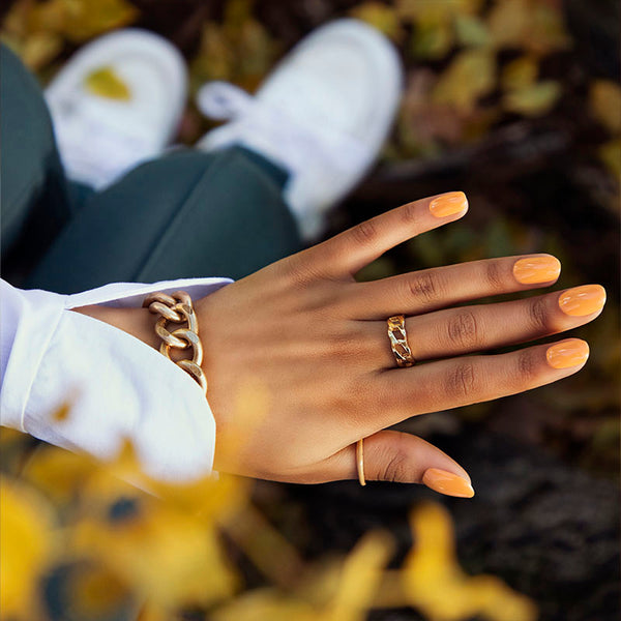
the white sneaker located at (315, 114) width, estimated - 3.8 inches.
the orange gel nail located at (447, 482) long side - 0.9 inches.
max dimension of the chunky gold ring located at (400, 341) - 0.9 inches.
